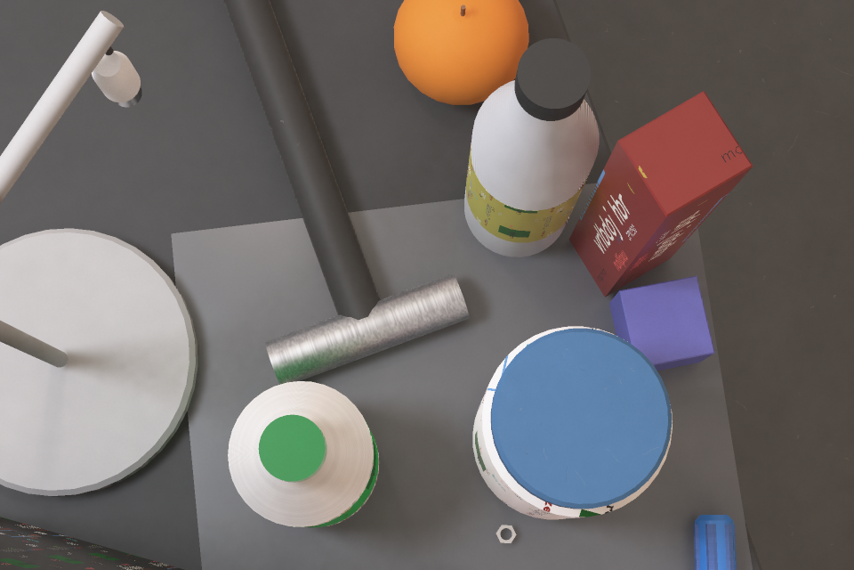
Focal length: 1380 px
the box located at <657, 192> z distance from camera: 58 cm
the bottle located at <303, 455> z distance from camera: 62 cm
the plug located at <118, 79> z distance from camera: 53 cm
